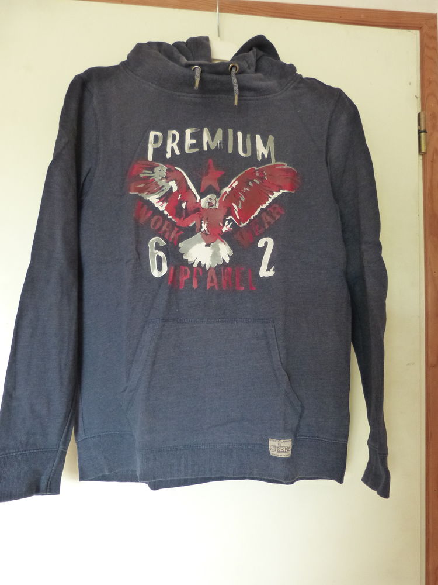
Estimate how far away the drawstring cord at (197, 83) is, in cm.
72.0
